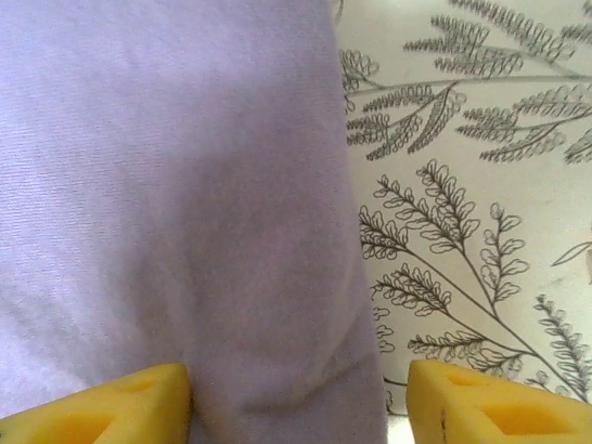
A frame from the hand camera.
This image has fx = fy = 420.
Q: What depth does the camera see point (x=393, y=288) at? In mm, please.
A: 100
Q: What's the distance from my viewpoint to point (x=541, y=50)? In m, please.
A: 0.092
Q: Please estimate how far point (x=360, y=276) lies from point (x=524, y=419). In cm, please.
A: 4.2
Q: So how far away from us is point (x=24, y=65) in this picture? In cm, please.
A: 10.1
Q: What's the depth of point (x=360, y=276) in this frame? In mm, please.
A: 100
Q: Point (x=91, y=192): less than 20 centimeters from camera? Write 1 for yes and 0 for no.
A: 1
